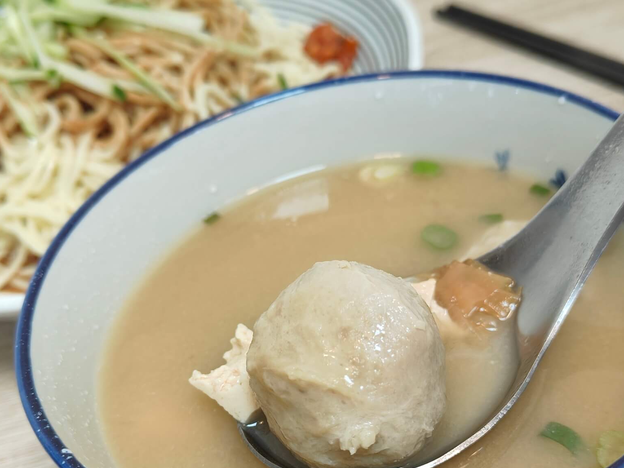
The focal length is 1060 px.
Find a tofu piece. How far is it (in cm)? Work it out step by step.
Pixel: (231, 379)
Opposite edges: (232, 416), (237, 324)
Apparent span = √((237 − 232)² + (416 − 324)²) = 92 px
Actual span ≈ 1.6 cm
Depth = focal length × actual span / apparent span = 1060 × 1.6 / 92 = 18.4 cm
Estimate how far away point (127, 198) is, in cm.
21.5
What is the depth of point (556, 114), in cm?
21.0
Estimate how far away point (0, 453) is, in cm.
21.8
